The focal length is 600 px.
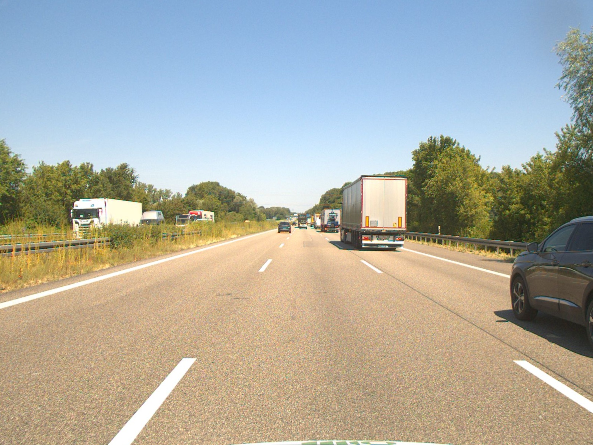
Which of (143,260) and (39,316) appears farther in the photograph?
(143,260)

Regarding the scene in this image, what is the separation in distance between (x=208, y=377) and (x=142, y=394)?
0.72 meters

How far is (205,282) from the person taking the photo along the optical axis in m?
14.9

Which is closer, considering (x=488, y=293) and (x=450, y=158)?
(x=488, y=293)

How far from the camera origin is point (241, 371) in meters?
6.12

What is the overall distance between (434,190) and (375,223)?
25108 mm

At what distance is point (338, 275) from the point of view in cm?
1735

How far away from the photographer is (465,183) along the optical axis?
48.2m

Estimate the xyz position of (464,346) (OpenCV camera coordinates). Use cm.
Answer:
(209, 147, 736)

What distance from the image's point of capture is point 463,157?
50.1 meters

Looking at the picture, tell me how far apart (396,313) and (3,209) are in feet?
205

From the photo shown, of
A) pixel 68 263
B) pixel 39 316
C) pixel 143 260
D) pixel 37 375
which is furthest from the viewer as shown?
pixel 143 260

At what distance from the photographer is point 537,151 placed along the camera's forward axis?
36448 mm

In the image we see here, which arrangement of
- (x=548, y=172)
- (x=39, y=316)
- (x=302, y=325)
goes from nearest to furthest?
(x=302, y=325), (x=39, y=316), (x=548, y=172)

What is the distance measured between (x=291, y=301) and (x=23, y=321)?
15.4ft

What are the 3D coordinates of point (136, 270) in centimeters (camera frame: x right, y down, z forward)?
(-473, 136, 1798)

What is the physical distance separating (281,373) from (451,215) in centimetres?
4680

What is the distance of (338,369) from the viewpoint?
20.6 ft

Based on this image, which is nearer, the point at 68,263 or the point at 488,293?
the point at 488,293

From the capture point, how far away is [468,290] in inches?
543

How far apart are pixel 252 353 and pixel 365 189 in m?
25.3

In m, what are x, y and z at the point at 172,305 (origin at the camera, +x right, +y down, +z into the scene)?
(-2.20, 1.41, 10.79)

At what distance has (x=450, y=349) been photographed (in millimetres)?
7296
